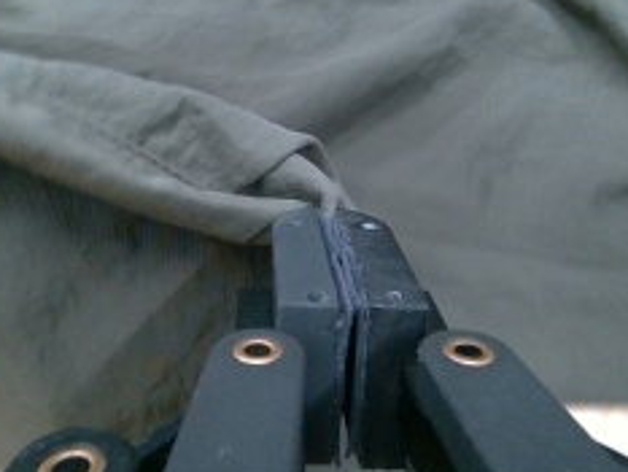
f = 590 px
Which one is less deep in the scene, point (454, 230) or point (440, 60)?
Point (454, 230)
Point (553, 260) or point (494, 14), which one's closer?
Point (553, 260)
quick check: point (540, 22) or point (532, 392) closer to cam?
Point (532, 392)
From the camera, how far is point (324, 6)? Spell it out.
Eleven inches
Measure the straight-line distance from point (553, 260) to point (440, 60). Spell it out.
Four inches
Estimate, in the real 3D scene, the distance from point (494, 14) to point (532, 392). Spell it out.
Ten inches
